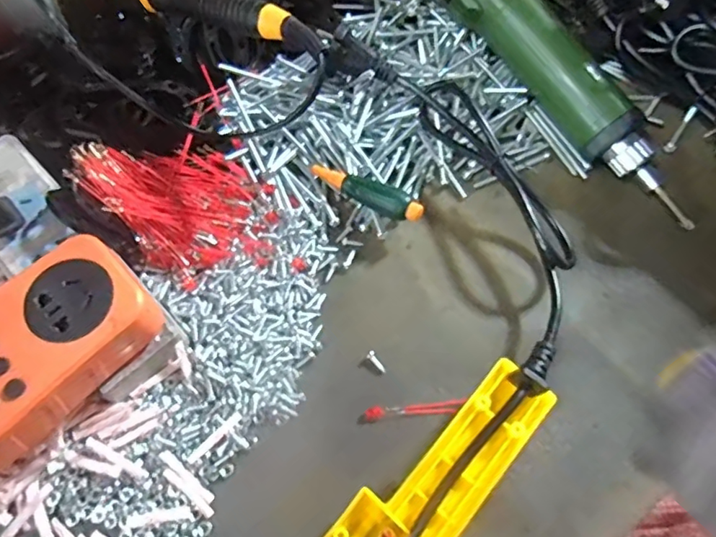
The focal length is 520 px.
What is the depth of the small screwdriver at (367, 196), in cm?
32.4
